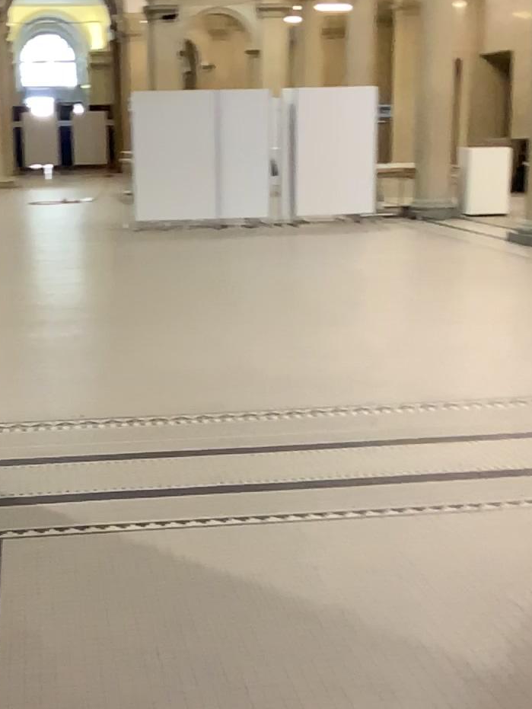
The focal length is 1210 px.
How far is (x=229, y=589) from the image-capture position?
4022mm

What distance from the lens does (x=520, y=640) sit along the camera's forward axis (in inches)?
143

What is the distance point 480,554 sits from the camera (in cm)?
434

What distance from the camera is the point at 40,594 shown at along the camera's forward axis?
3.96 m
